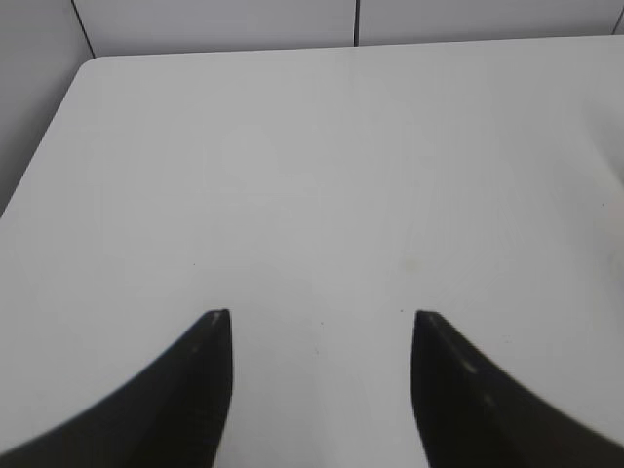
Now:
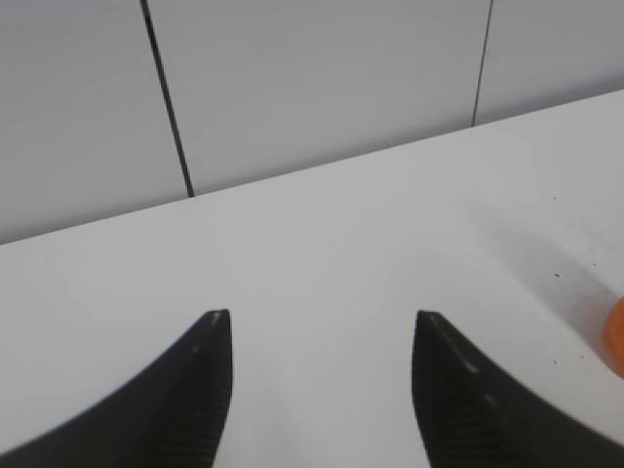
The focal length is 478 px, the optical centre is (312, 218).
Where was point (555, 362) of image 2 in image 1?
[596, 205]
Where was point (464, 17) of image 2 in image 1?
out of view
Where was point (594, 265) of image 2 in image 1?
out of view
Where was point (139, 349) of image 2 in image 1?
[315, 142]
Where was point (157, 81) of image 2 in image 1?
out of view
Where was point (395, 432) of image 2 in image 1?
[471, 215]
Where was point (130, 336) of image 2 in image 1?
[309, 134]
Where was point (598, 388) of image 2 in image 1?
[620, 225]
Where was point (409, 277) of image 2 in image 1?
[508, 138]
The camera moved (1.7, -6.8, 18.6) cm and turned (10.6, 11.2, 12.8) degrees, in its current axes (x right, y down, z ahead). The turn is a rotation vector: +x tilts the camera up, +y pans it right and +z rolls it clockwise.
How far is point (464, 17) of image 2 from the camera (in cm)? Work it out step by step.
Same point in image 1: out of view, so can't triangulate
Estimated depth ≈ 53.7 cm
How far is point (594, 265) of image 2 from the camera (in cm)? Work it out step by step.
Same point in image 1: out of view, so can't triangulate
Estimated depth ≈ 40.2 cm
